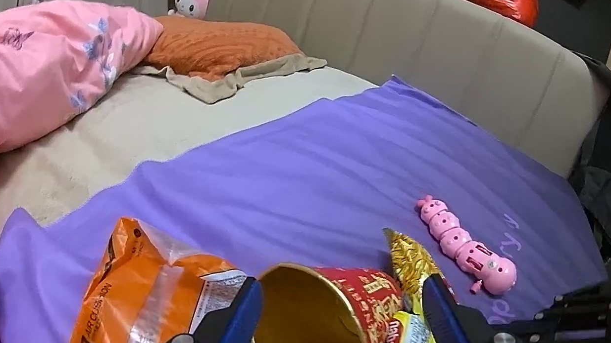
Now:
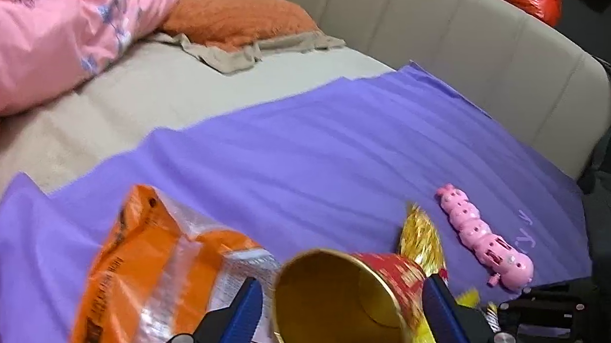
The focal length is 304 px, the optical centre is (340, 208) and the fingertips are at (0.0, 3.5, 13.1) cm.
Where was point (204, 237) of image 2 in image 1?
[182, 262]
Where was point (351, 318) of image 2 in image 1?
[322, 327]
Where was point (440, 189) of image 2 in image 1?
[420, 200]
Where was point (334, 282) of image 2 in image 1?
[302, 294]
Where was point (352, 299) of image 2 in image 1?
[321, 309]
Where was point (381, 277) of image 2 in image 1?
[339, 287]
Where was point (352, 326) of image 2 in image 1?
[324, 335]
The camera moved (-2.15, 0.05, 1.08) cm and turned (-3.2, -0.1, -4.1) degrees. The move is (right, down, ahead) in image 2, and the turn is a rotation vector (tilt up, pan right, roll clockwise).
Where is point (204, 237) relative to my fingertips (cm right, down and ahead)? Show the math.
Match in image 1: (182, 262)
Lens distortion: too large to triangulate
Depth by eye ≈ 15.5 cm
Right of the camera ≈ -7.5 cm
Down from the camera ≈ 1.6 cm
Offset = (right, down, depth) - fingertips = (-7.5, 1.6, 15.5) - (0.0, 3.5, 13.1) = (-7.5, -1.9, 2.4) cm
Between the fingers? no
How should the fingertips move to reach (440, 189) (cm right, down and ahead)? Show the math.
Match in image 1: (420, 200)
Lens distortion: too large to triangulate
Depth by eye ≈ 33.4 cm
Right of the camera ≈ 11.5 cm
Down from the camera ≈ -2.2 cm
Offset = (right, down, depth) - fingertips = (11.5, -2.2, 33.4) - (0.0, 3.5, 13.1) = (11.5, -5.7, 20.3) cm
Between the fingers? no
